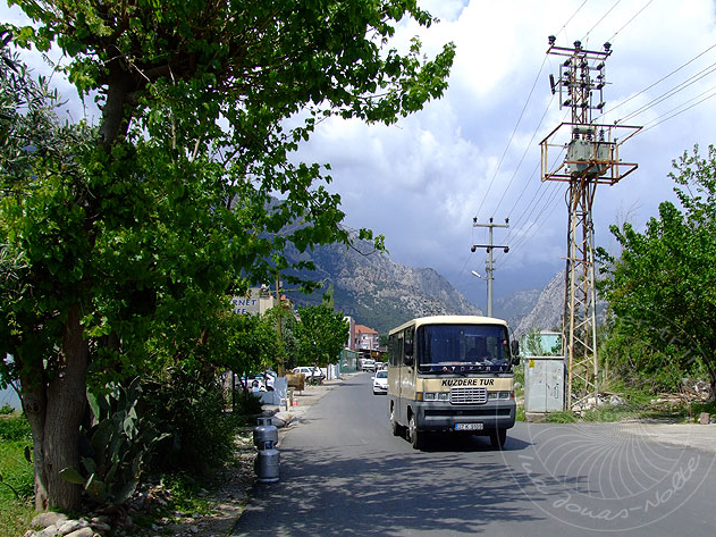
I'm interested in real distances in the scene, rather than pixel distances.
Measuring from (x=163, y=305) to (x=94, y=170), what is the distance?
1.66 m

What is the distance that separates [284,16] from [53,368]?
15.8 feet

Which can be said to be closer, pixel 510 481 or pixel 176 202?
pixel 176 202

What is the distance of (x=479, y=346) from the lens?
1422 centimetres

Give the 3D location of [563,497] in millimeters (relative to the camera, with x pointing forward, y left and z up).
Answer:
(8732, -2762, -3083)

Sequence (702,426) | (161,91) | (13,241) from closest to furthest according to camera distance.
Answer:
(13,241)
(161,91)
(702,426)

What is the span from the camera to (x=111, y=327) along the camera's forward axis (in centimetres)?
685

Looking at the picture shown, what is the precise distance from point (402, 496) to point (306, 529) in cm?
209

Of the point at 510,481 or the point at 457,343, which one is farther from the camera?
the point at 457,343

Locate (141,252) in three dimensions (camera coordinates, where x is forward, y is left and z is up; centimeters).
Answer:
(689, 230, 17)

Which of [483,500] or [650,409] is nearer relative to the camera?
[483,500]

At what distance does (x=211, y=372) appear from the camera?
14253 millimetres

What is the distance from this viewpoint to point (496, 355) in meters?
14.2

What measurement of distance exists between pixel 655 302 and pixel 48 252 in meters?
18.6

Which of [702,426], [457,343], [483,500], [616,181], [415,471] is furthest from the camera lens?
[616,181]

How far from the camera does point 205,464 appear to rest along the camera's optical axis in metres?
10.3

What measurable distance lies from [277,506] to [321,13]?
6.41m

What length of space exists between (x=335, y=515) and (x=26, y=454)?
382 cm

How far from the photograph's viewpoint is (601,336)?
28741 mm

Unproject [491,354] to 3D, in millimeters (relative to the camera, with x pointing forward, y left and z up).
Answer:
(14185, -2924, -1885)

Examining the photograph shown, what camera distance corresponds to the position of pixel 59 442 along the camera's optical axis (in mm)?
6917

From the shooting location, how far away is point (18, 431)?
16.5m

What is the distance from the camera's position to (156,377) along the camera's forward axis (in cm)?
1064
